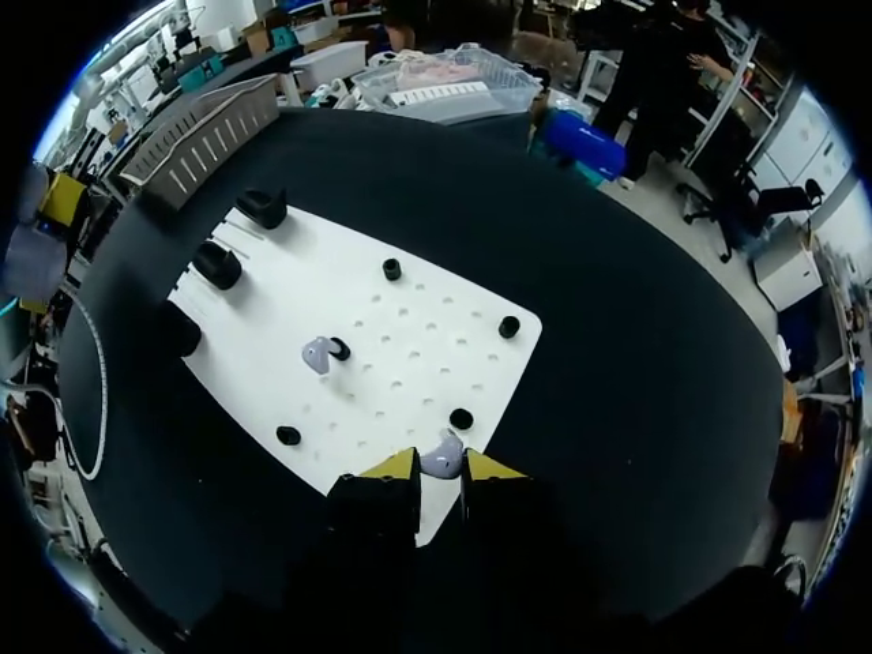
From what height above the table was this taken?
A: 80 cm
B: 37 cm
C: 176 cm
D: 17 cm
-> D
